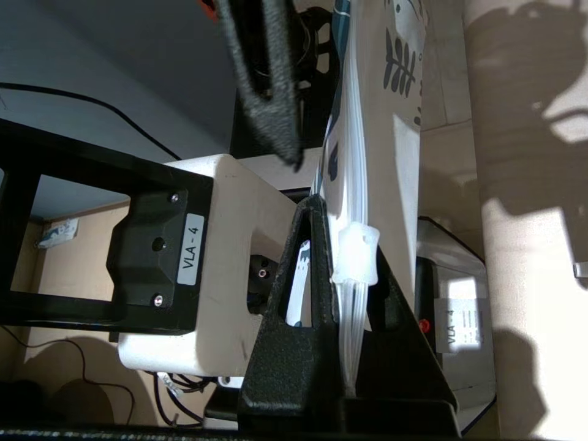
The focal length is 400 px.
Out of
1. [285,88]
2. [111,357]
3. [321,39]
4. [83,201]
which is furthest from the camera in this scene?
[83,201]

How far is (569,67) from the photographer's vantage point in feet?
0.96

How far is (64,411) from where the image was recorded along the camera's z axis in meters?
1.41

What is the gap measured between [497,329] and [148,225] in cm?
24.3

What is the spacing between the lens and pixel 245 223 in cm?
26.9

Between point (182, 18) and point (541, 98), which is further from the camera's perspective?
point (182, 18)

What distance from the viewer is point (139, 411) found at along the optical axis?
1.26 m

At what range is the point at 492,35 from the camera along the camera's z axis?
0.33m

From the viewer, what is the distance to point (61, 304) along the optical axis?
177mm

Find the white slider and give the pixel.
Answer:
(356,254)

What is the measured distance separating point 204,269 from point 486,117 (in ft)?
0.82

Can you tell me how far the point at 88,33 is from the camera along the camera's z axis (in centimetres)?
77.5

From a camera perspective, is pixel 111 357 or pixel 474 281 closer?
pixel 474 281

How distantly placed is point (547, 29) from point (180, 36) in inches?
27.23

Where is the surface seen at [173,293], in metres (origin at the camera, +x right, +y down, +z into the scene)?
(-0.064, 0.039, 0.210)

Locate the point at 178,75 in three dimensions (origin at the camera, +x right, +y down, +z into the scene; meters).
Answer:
(-0.264, -0.333, 0.902)

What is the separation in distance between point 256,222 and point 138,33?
689 mm

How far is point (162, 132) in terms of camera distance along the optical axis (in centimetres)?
109.6
